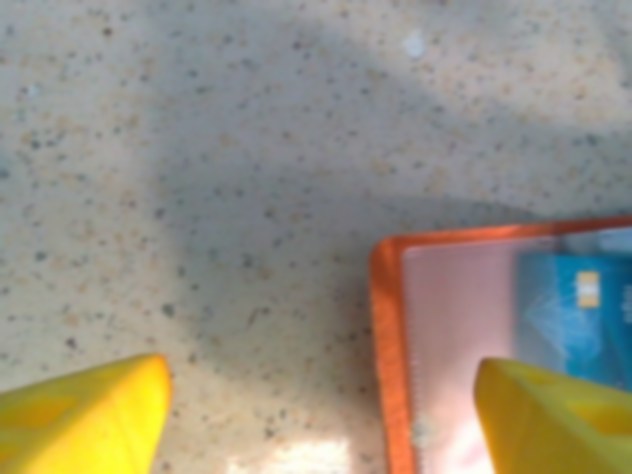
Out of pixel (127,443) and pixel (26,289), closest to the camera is pixel (127,443).
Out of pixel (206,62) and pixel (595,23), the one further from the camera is pixel (595,23).
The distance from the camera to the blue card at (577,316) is 0.117 metres.
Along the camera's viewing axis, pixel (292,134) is 0.122 metres out.
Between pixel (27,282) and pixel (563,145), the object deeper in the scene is pixel (563,145).
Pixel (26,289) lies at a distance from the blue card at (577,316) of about 0.163 metres.
